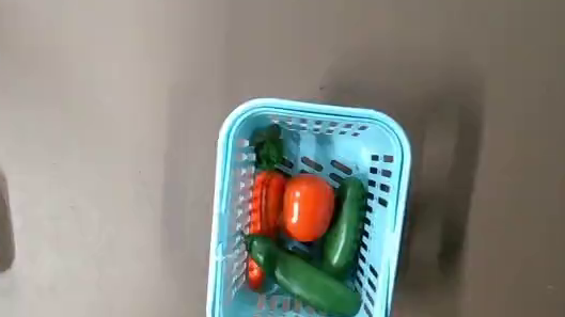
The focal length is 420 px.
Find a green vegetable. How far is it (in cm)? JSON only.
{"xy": [320, 290], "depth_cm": 52.2}
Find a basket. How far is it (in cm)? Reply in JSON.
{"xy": [334, 143], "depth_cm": 57.0}
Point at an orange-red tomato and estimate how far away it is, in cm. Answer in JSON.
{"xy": [309, 194], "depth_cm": 51.1}
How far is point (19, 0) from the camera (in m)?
0.529
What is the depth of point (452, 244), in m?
0.600
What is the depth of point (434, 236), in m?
0.597
